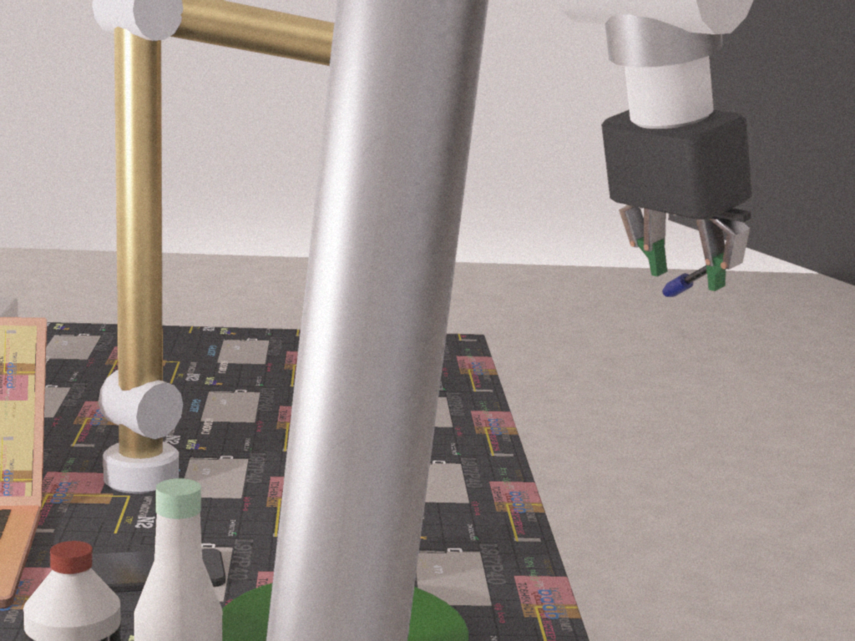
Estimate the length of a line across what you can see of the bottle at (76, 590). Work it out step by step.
Physical size ~ 5.5 cm
Endpoints: (35, 590), (112, 590)
Apparent size = 112 - 35 = 77 px
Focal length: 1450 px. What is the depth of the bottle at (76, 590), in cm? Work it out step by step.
Depth = focal length * physical size / apparent size = 1450 * 5.5 / 77 = 103.6 cm
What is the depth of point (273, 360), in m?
2.053
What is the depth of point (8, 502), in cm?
148.5
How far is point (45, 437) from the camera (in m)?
1.714
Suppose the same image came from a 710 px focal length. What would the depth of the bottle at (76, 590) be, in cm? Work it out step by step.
Depth = focal length * physical size / apparent size = 710 * 5.5 / 77 = 50.7 cm
